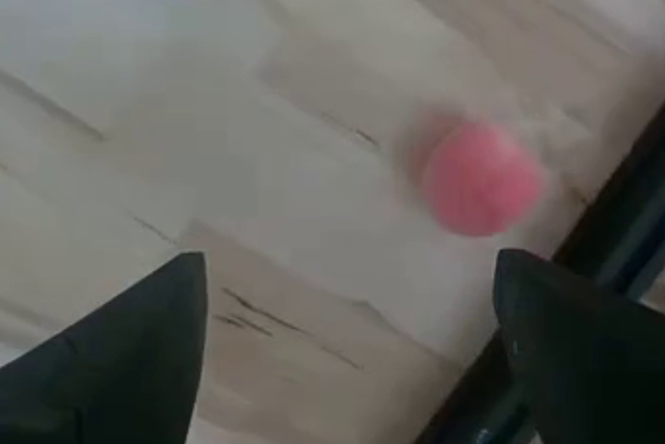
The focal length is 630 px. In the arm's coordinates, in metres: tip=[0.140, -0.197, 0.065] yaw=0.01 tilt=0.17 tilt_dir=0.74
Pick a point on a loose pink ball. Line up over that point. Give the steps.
Loose pink ball: pixel (479, 178)
Where the gripper would land: (293, 158)
Error right in the picture ~ 0.058 m
Error up in the picture ~ -0.008 m
Picture right, in the arm's axes = (cos(yaw), sin(yaw)) = (cos(0.01), sin(0.01)) = (1.000, 0.010)
Picture up, in the arm's axes = (-sin(yaw), cos(yaw)) = (-0.010, 1.000)
Move = error right * picture right + error up * picture up = 0.058 * (1.000, 0.010) + (-0.008) * (-0.010, 1.000) = (0.058, -0.007) m
New position = tip + move = (0.140, -0.197) + (0.058, -0.007) = (0.198, -0.204) m
Distance to move = sqrt(0.058**2 + (-0.007)**2) = 0.058 m
Already lined up (within 0.02 m)? 0.058 >= 0.02, so no
